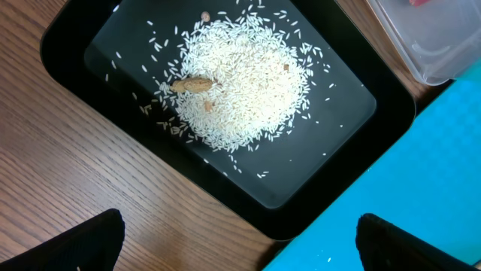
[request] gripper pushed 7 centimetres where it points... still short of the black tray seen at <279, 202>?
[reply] yes
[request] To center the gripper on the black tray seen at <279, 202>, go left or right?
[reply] right
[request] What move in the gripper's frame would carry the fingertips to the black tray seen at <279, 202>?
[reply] 4.4 centimetres right, 11.5 centimetres down, 14.3 centimetres forward
